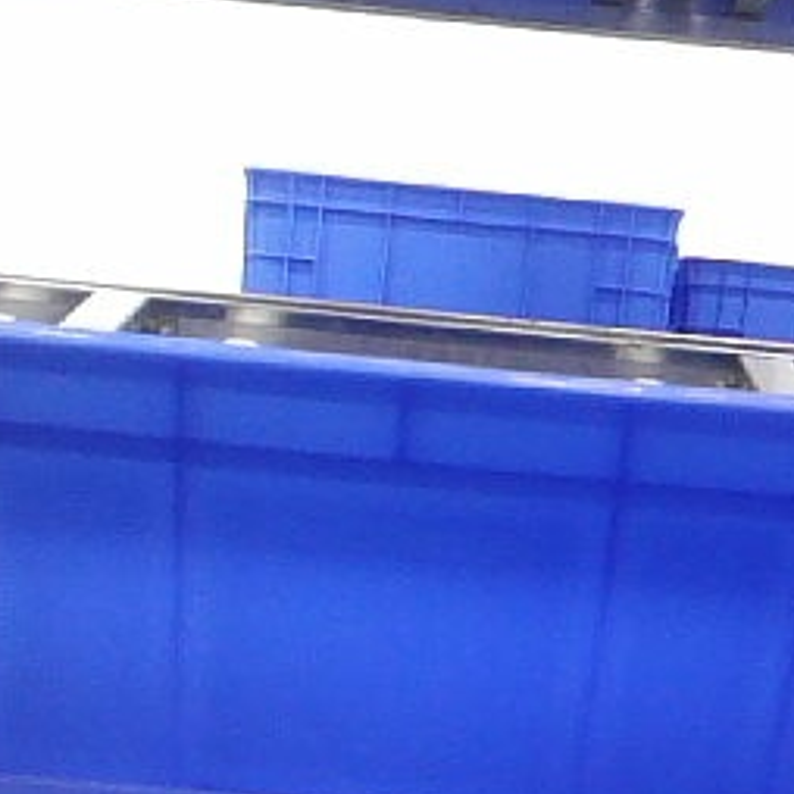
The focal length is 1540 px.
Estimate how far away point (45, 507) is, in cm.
49.0
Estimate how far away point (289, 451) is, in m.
0.482
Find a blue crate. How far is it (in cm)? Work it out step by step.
Pixel: (323, 236)
Edges: (249, 229), (672, 270)
Apparent size = √((672 - 249)² + (270 - 229)²) = 425 px
Physical size ≈ 42.1 cm
Distance = focal length × physical size / apparent size = 1540 × 42.1 / 425 = 152.6 cm
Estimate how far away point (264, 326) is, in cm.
113.4
